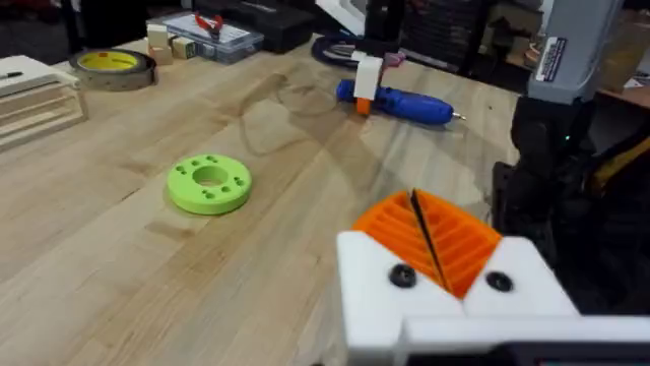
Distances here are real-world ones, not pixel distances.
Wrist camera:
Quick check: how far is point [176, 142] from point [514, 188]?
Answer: 42.7 cm
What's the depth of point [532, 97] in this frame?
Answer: 40.5 cm
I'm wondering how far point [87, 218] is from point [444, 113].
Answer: 53.0 cm
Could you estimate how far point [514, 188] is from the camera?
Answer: 44.8 cm
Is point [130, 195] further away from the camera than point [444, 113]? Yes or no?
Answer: No
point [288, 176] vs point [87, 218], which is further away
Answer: Point [288, 176]
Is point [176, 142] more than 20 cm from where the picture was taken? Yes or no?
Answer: Yes
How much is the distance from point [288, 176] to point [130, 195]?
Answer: 17.8 cm
